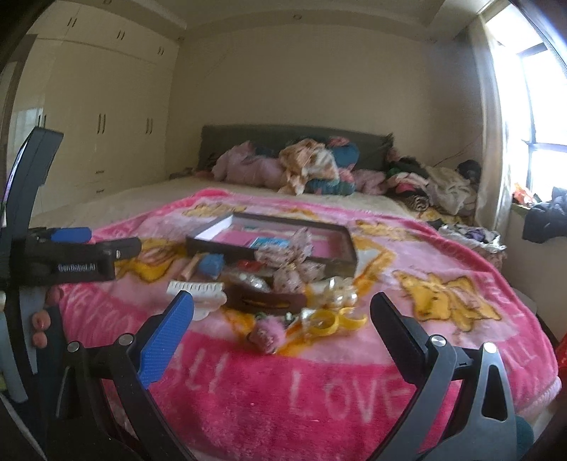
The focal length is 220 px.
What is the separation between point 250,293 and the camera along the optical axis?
10.10 inches

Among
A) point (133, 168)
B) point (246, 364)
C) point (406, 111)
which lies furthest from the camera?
point (133, 168)

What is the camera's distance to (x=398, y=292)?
29.4 centimetres

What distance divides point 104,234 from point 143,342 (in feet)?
1.731

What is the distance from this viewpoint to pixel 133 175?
7.270 ft

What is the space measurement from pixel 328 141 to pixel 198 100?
2.018 metres

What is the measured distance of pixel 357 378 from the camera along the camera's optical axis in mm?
166

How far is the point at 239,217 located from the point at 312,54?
2582mm

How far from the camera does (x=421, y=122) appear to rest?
1905 mm

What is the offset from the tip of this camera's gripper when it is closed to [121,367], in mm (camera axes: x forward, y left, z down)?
(-81, 56, 10)

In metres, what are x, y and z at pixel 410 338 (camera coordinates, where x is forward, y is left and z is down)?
(0.070, -0.052, 0.043)

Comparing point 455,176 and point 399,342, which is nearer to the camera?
point 399,342

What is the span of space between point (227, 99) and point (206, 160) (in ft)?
2.842

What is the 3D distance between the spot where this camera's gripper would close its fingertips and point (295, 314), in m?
0.148

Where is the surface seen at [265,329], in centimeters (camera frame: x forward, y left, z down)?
(19.6, 1.5, 9.4)

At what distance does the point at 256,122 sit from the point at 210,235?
7.586 feet

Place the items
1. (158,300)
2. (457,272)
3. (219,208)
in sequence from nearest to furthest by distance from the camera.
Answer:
(158,300) < (457,272) < (219,208)

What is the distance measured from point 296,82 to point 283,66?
303mm

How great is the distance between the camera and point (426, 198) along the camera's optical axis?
1468mm

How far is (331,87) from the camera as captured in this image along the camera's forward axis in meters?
2.058

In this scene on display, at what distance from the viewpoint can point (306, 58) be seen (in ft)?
6.540

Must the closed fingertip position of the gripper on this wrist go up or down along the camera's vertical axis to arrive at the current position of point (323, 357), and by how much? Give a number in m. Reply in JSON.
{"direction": "down", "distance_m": 0.092}

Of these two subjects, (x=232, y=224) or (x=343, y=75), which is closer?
(x=232, y=224)

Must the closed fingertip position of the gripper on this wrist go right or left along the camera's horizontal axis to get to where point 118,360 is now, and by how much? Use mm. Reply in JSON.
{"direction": "left", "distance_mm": 60}

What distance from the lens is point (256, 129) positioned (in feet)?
7.238

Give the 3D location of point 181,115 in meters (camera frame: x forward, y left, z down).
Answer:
(2.495, 1.397, -1.659)

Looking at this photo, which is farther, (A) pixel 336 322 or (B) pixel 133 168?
(B) pixel 133 168
